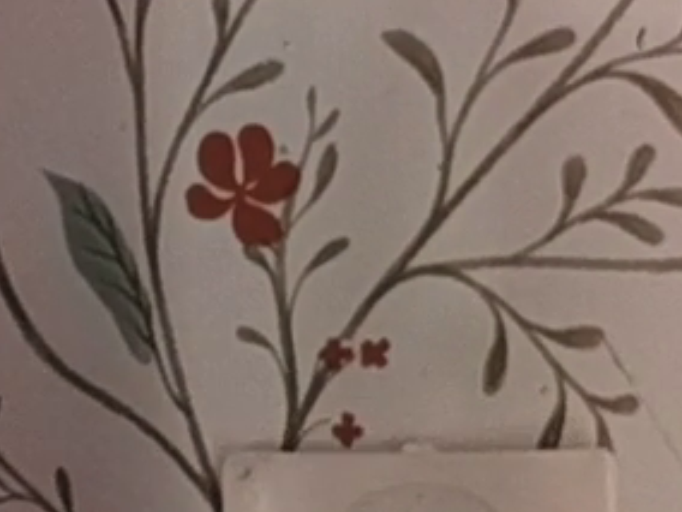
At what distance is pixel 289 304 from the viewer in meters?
0.104

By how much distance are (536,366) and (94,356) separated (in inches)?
2.29

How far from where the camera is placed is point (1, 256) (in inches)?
4.31

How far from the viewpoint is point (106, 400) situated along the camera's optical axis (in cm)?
10.7

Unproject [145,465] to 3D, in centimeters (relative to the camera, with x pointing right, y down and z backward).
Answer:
(-2.7, 2.8, -10.6)

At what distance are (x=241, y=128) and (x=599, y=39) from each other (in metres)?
0.048

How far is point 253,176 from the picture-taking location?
0.105 metres

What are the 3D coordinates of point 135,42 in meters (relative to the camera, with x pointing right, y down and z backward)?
(-0.028, -0.029, -0.107)

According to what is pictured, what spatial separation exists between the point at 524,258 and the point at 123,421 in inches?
2.24

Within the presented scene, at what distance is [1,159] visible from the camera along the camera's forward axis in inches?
4.32

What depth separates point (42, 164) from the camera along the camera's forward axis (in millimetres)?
109

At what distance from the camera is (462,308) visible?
101 millimetres

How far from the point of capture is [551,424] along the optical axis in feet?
0.326

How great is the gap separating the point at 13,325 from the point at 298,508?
1.86 inches

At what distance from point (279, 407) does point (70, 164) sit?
0.142ft

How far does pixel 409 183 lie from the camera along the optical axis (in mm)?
102

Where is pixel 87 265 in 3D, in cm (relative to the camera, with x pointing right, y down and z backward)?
(-3.4, 0.1, -10.8)
